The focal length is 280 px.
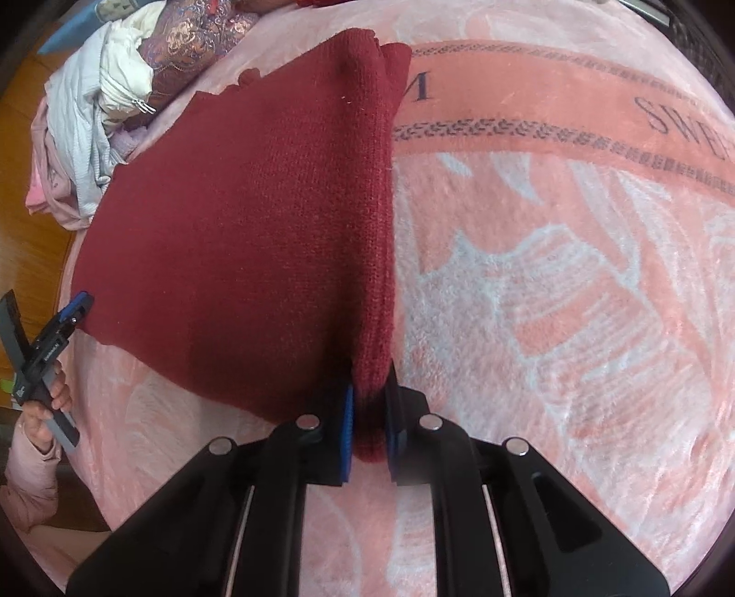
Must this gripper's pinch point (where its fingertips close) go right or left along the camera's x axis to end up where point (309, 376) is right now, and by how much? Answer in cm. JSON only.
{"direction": "left", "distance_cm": 2.8}

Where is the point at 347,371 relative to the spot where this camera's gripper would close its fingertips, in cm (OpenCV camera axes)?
(-1.0, -0.8, -1.6)

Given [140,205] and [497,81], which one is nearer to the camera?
[497,81]

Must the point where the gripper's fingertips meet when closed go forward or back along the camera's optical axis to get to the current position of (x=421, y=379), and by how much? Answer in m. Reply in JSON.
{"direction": "back", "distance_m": 0.019}

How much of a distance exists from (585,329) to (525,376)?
0.111ft

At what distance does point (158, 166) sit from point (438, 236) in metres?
0.311

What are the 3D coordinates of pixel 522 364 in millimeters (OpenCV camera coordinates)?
(61, 25, 98)

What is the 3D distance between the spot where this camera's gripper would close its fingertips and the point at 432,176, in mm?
104

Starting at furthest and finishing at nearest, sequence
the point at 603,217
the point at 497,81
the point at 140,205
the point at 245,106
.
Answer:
the point at 140,205 → the point at 245,106 → the point at 497,81 → the point at 603,217

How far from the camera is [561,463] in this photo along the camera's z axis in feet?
0.267

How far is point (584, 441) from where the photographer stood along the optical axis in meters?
0.080

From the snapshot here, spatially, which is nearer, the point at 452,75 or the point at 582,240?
the point at 582,240

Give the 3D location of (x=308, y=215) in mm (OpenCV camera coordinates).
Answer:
(-30, -42, 131)

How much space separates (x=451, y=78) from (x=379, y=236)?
0.456ft

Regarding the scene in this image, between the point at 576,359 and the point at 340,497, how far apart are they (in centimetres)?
12.0

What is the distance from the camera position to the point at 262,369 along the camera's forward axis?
0.422ft

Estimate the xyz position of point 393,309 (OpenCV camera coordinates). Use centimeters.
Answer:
(1.0, 0.3, 11.4)

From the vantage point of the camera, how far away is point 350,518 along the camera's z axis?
0.103m

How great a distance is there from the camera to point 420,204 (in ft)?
0.420

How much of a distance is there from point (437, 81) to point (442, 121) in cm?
4.8

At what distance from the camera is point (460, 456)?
0.062 m

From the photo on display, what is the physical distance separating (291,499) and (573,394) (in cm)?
10.7

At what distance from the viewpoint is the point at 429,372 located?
110mm

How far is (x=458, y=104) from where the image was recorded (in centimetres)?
13.6

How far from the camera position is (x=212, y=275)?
0.149 metres

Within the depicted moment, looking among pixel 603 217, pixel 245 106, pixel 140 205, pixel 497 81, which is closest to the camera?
pixel 603 217

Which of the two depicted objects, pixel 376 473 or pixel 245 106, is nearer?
pixel 376 473
